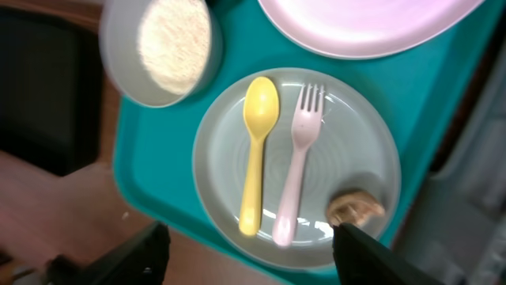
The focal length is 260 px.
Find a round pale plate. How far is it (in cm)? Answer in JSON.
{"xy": [352, 161], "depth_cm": 22.4}
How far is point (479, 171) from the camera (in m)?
0.148
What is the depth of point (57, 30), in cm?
32.3
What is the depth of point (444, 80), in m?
0.191
